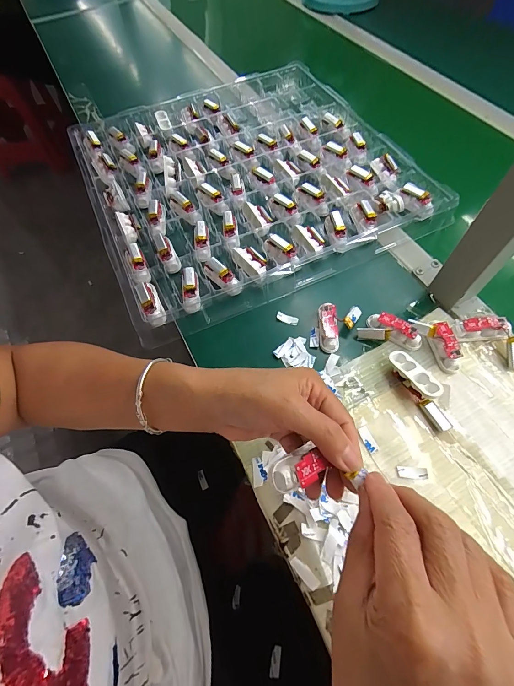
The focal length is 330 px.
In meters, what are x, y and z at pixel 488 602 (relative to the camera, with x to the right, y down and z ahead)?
(0.106, 0.119, 0.158)

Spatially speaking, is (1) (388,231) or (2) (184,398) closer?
(2) (184,398)

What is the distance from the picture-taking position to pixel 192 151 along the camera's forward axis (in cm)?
52.8

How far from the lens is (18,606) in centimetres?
20.3

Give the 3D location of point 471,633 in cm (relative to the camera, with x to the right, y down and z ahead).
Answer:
(8.8, 11.9, 14.2)

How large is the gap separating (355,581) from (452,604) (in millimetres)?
49

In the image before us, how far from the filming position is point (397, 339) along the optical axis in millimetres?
381

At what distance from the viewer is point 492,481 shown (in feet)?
1.045

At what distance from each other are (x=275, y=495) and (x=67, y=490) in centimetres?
23.8

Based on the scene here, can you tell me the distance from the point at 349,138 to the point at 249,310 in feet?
1.195

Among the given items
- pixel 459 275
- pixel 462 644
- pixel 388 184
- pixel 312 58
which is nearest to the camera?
pixel 462 644

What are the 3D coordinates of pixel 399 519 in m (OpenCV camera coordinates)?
(0.074, 0.091, 0.175)

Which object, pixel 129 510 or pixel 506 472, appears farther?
pixel 129 510

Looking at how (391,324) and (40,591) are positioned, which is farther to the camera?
(391,324)

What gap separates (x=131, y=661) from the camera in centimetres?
27.2

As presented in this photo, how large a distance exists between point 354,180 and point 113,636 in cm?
58.0

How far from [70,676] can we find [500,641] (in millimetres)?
240

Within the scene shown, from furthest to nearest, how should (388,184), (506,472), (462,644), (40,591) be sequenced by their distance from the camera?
1. (388,184)
2. (506,472)
3. (40,591)
4. (462,644)

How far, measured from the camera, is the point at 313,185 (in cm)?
48.9

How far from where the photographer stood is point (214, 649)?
1.561 ft

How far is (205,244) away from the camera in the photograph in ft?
1.429

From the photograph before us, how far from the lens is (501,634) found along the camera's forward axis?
0.150 m

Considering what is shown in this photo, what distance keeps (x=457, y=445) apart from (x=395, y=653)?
239 millimetres
